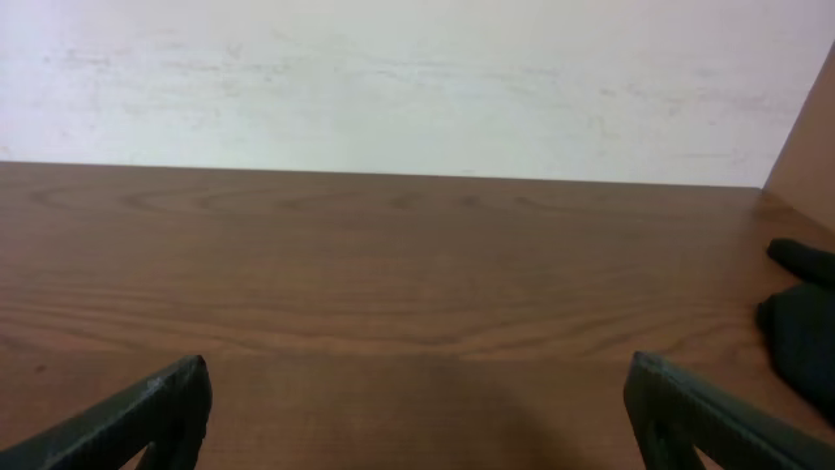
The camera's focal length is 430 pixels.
> Is the black garment @ (796, 315) on the gripper's right or left side? Answer in a sentence.
That's right.
> Does the TCP fall short of the black garment @ (796, 315) after 30 centimetres along its heading? Yes or no?
no
